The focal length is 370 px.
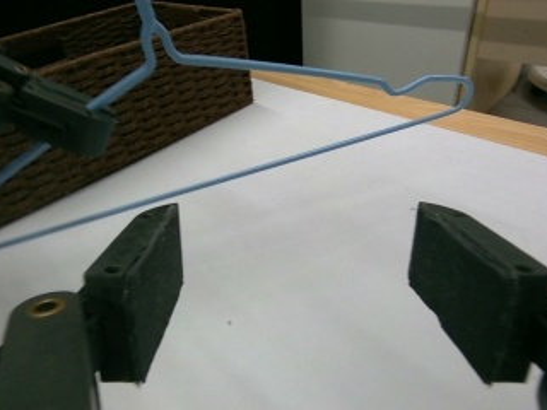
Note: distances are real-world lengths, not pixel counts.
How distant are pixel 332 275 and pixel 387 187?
0.114 meters

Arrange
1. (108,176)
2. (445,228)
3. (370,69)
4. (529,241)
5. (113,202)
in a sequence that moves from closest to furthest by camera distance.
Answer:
(445,228) < (529,241) < (113,202) < (108,176) < (370,69)

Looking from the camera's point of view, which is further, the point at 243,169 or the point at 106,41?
the point at 106,41

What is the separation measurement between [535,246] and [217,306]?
227 mm

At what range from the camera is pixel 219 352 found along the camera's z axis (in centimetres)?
23.0

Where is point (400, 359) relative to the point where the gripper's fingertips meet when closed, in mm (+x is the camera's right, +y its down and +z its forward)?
(67, 82, 101)

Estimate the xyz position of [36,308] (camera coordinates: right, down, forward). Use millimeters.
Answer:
(-43, 19, 65)

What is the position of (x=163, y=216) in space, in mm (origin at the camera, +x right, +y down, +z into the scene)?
(-28, 3, 94)

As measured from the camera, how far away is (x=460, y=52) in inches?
50.56

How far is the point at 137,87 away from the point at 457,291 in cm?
39.1

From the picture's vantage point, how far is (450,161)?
35.5cm

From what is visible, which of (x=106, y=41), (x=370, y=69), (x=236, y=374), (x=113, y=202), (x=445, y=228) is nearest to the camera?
(x=445, y=228)

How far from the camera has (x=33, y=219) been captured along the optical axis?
36.5cm

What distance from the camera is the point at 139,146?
420 mm

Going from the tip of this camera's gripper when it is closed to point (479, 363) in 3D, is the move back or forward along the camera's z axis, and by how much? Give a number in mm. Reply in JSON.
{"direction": "back", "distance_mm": 34}

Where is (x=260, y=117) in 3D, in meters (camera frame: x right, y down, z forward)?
(-0.017, -0.114, 0.482)

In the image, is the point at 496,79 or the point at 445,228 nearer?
the point at 445,228

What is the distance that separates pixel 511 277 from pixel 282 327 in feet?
0.611

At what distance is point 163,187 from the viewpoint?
382mm

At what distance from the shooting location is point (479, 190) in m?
0.317

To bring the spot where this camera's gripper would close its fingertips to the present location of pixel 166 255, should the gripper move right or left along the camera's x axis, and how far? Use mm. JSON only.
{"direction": "left", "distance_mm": 32}

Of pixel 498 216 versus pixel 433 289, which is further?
pixel 498 216

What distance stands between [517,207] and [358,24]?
51.49 inches

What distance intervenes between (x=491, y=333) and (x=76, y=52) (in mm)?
649

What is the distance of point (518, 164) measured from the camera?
337 mm

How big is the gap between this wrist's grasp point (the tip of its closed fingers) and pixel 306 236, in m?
0.190

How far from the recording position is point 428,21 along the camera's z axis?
4.196ft
